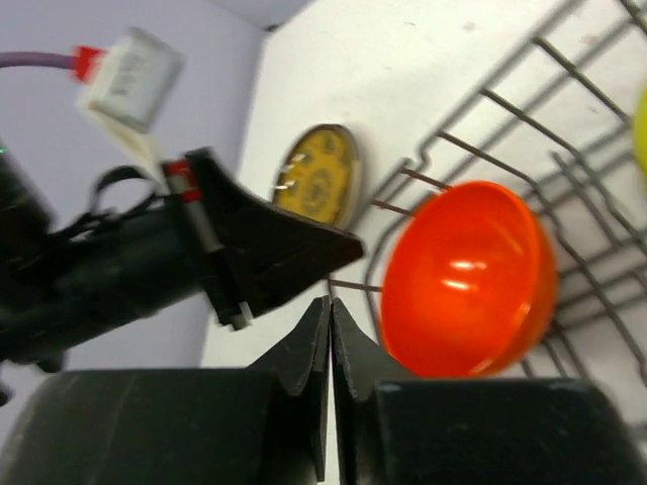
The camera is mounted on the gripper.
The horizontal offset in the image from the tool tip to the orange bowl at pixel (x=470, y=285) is 8.1 cm right.
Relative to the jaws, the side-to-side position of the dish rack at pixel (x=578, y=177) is 14.8 cm right.
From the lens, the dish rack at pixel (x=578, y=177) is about 23.3 cm away.
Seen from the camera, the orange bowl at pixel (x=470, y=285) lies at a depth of 22.9 cm.
